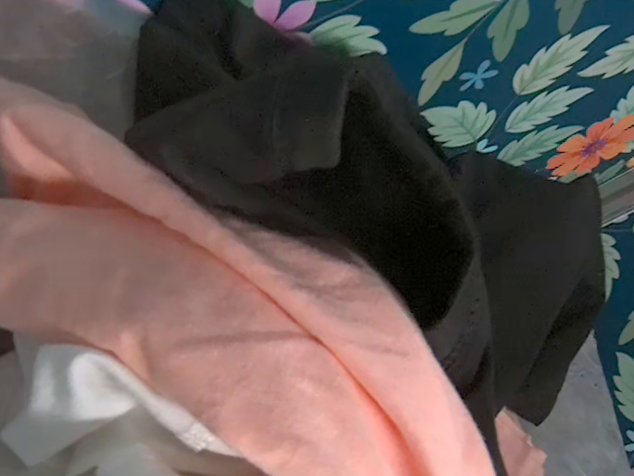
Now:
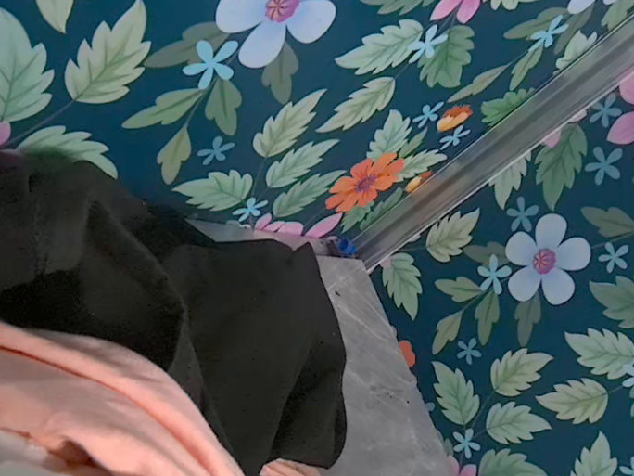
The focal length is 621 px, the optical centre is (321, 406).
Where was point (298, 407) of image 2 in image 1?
[550, 344]
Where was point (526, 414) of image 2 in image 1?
out of view
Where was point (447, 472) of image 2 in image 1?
[623, 468]
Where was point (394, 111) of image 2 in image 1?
out of view
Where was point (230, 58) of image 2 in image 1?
out of view
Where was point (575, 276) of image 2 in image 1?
out of view
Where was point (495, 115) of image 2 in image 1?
out of view
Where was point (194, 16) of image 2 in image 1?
out of view
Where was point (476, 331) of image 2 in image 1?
out of view
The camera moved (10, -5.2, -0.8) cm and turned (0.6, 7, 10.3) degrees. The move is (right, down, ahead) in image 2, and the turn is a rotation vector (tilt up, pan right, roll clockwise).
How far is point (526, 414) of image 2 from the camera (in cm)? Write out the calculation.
Match in image 1: out of view, so can't triangulate
Depth ≈ 69.7 cm
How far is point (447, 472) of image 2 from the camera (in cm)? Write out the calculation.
Match in image 1: (623, 468)
Lens distortion: small
With the camera's turn undone = (623, 468) rotated by (-0.6, -7, -10.3) degrees = (541, 426)
Disparity in x = 541 − 447 = 94 px
Pixels from centre = 541 − 321 = 220 px
Depth = (focal length × move right − pixels from centre × move ahead) ÷ disparity = (621 × 10 − 220 × (-0.8)) ÷ 94 = (6210 − (-176)) ÷ 94 = 6386 ÷ 94 = 67.9 cm
